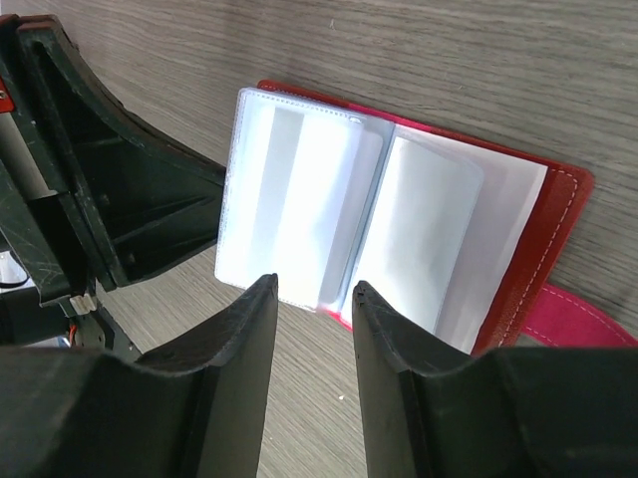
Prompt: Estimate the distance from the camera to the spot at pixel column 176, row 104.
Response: 26.6 cm

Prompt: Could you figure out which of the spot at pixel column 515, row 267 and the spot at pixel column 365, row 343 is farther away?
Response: the spot at pixel column 515, row 267

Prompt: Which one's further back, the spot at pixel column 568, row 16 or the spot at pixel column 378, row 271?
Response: the spot at pixel column 378, row 271

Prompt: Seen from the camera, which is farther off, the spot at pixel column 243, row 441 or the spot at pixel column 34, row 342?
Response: the spot at pixel column 34, row 342

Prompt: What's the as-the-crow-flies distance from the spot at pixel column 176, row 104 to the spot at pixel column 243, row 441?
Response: 24.0 cm

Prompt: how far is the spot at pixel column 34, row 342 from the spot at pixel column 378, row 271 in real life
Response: 41.1 cm

